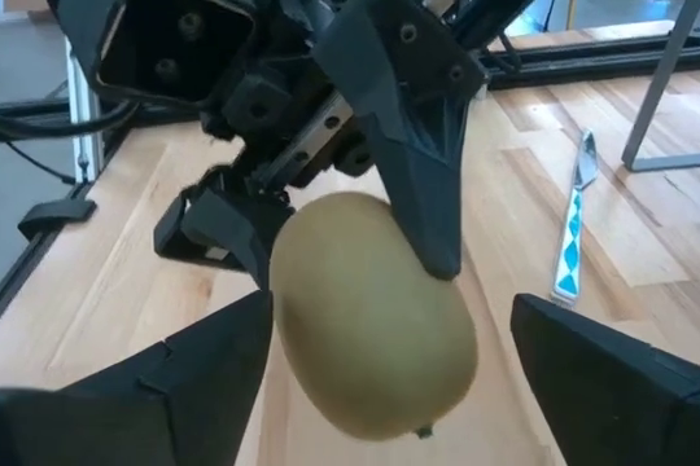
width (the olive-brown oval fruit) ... 4.2 cm
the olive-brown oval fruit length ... 6.3 cm
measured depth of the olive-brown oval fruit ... 9.4 cm
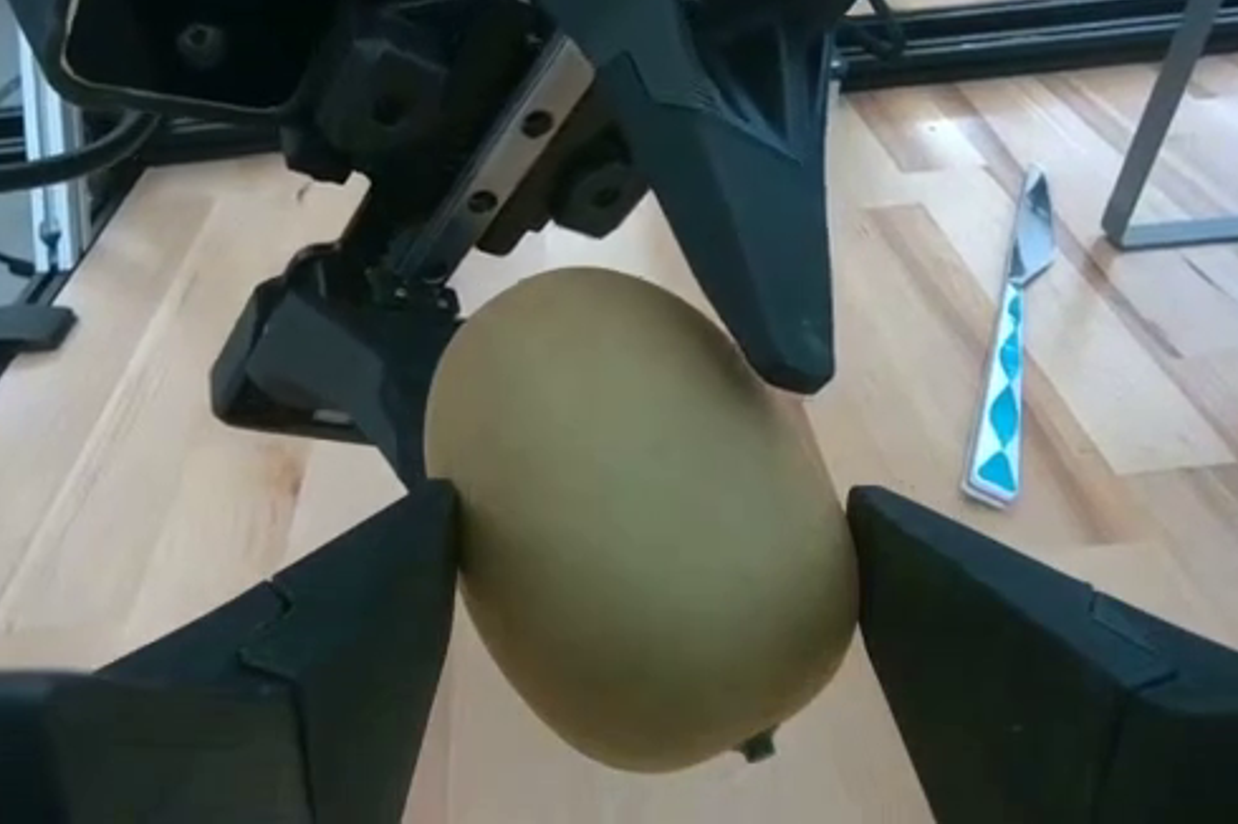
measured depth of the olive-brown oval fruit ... 8.7 cm
